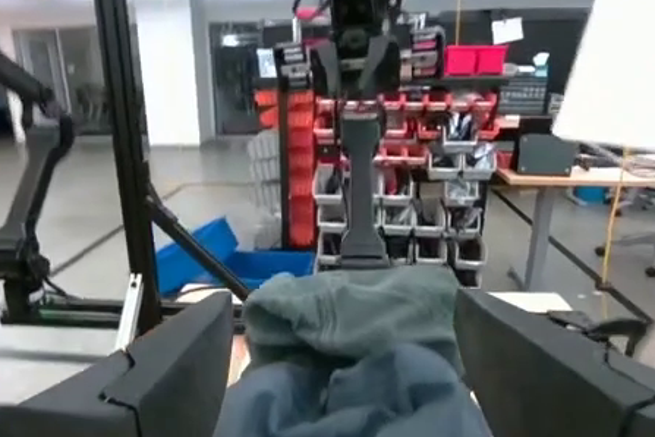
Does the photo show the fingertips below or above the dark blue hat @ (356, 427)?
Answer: above
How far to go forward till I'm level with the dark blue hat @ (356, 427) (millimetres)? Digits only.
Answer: 109
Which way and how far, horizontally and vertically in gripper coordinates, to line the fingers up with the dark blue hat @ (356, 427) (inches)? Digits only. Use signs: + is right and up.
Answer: +1, -5
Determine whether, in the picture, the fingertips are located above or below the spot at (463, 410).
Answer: above
